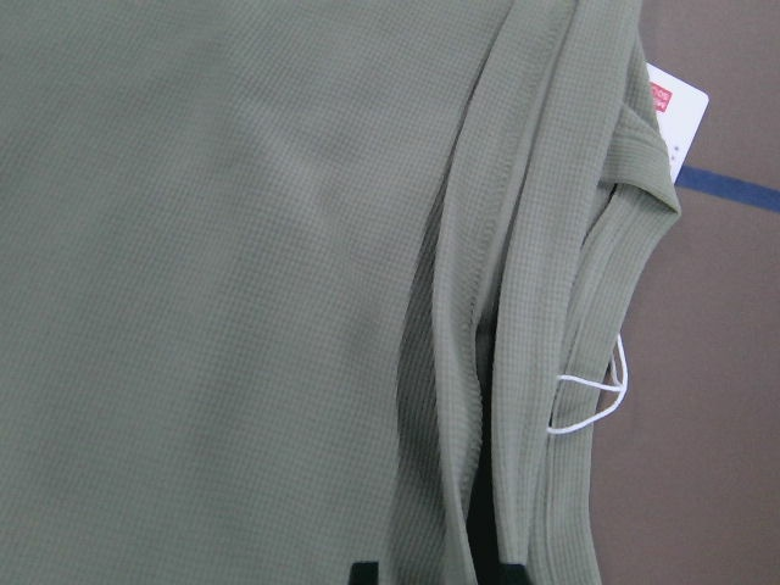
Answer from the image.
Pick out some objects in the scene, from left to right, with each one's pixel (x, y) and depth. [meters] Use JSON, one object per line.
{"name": "gray-green waffle fabric garment", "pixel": [293, 291], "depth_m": 0.199}
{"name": "white string loop", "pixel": [619, 385], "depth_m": 0.211}
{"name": "white card tag", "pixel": [680, 106], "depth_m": 0.238}

